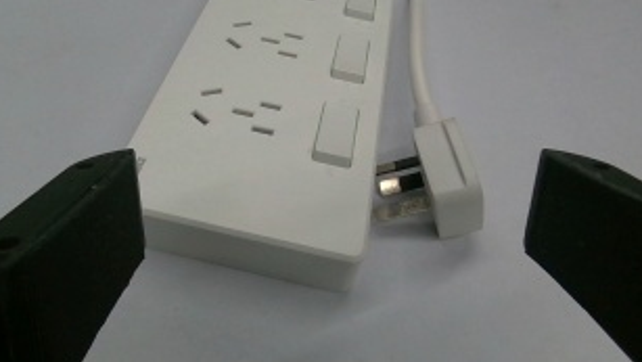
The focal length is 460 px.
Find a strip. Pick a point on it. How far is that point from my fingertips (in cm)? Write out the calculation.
Where the fingertips would meet: at (346, 175), depth ≈ 11.2 cm
Strip: at (268, 114), depth ≈ 17.0 cm
Ahead = object depth - fingertip depth = 17.0 - 11.2 = 5.8 cm
Right of the fingertips ≈ -2.4 cm
Down from the fingertips ≈ -2.2 cm
Straight-line distance = sqrt(ahead^2 + right^2 + down^2) = sqrt(5.8^2 + (-2.4)^2 + (-2.2)^2) = 6.7 cm
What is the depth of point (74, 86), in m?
0.199
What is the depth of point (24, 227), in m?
0.068
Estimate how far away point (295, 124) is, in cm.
16.8
